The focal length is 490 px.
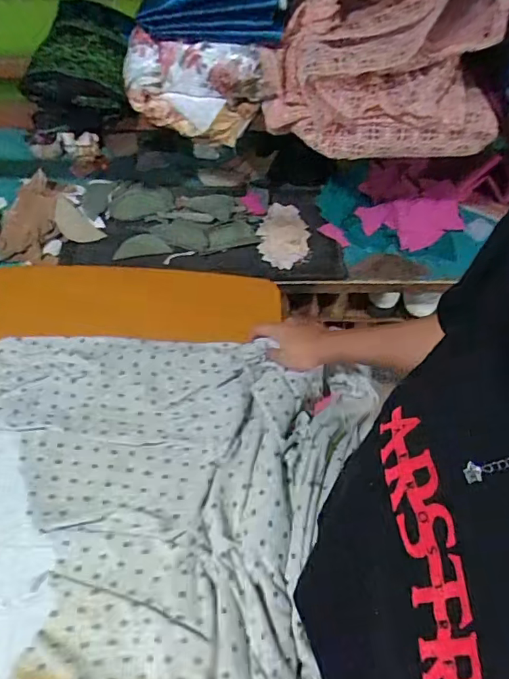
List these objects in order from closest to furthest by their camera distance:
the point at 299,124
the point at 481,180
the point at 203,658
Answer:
the point at 203,658 → the point at 299,124 → the point at 481,180

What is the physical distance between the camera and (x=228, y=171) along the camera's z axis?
1.076 m

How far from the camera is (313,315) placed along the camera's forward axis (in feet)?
3.684

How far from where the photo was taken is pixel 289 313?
3.712 feet

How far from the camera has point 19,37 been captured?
93.4cm

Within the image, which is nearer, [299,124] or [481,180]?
[299,124]

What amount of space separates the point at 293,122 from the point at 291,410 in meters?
0.422

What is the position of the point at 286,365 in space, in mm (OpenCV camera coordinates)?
(42, 35, 655)

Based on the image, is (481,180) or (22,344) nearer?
(22,344)

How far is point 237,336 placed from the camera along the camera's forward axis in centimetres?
86.0

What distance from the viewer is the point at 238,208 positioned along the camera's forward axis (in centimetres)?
96.3

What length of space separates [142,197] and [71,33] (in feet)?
1.009

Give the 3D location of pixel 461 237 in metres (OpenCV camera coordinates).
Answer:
(0.408, -0.201, 0.960)

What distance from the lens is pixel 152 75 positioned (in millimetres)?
675

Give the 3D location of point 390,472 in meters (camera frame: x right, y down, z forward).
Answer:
(0.073, 0.072, 0.265)

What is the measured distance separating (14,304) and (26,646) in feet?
1.527

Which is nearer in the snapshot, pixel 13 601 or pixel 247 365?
pixel 13 601

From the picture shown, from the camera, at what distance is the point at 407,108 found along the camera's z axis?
0.643 meters

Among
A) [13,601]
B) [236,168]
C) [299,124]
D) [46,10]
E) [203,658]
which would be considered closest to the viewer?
[203,658]

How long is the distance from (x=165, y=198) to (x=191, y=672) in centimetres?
79.5

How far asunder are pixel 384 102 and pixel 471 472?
1.902ft

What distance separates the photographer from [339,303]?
1091mm

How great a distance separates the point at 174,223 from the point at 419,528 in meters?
0.794
